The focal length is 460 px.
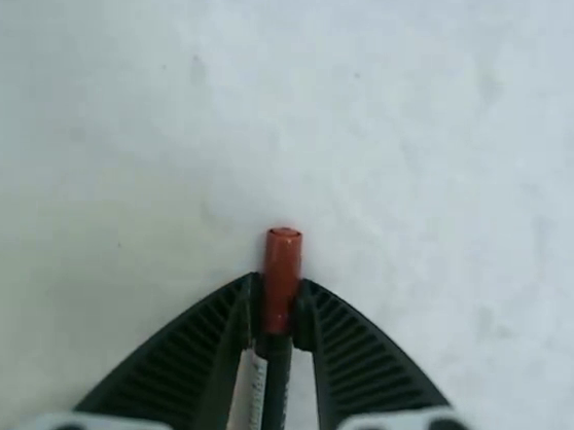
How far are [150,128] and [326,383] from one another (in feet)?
0.24

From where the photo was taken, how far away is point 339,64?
109mm

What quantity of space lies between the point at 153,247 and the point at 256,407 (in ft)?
0.17

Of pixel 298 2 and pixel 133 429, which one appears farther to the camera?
pixel 298 2

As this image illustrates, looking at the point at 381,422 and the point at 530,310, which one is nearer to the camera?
the point at 381,422

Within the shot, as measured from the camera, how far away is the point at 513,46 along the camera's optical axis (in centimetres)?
10.4

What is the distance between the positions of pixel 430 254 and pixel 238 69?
67 millimetres

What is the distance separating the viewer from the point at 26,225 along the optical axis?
0.13m

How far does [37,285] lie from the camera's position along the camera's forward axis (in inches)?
5.25

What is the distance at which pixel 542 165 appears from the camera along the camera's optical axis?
0.11 metres

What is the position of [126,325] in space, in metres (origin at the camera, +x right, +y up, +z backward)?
(-0.046, -0.032, -0.134)

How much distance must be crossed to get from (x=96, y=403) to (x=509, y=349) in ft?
0.34

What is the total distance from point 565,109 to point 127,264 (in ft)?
0.39

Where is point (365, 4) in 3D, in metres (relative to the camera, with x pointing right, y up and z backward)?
(0.018, 0.047, -0.105)

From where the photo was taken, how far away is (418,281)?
0.401 feet

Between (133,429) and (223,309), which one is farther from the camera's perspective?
(223,309)

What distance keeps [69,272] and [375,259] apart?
0.279ft

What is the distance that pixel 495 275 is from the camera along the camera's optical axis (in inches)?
4.71

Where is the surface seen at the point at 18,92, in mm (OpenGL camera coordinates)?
(-68, 31, -118)

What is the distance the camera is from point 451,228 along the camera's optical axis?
11.7 centimetres

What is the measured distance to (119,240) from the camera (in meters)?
0.13
